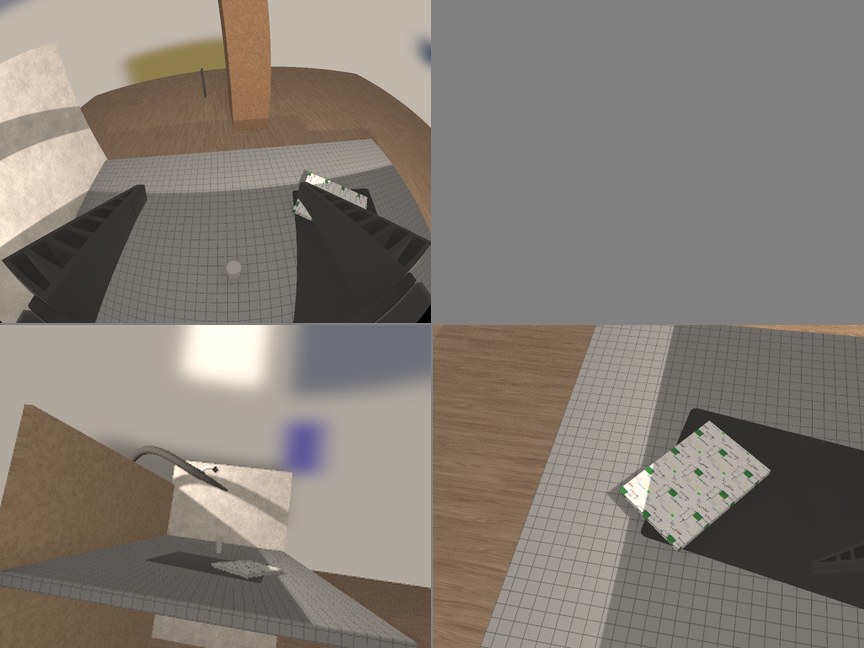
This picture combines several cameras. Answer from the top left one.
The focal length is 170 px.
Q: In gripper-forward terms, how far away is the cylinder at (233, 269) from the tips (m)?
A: Along the tool axis, the cylinder at (233, 269) sits beyond the tool tip by 0.073 m.
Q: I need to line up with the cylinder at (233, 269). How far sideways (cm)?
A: The left/right gap between the gripper fingers and the cylinder at (233, 269) measures 3.0 cm right.
